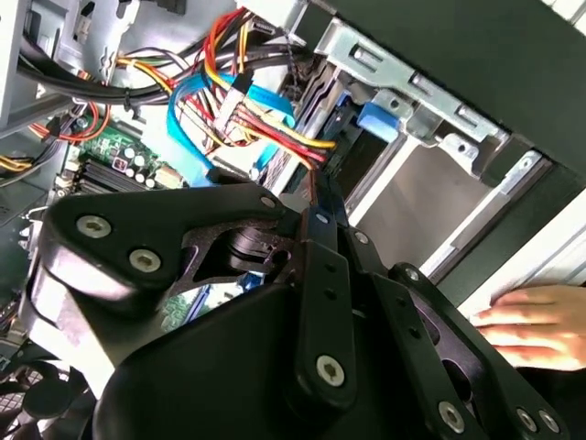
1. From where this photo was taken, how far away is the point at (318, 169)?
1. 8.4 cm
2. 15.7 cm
2.
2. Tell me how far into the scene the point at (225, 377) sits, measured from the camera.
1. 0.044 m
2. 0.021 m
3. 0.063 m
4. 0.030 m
3.
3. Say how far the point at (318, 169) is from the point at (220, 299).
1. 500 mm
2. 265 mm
2.
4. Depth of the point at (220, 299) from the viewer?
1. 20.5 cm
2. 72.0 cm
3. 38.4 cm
3.
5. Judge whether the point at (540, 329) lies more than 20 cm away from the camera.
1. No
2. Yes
2.
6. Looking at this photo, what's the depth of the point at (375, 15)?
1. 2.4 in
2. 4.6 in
2.
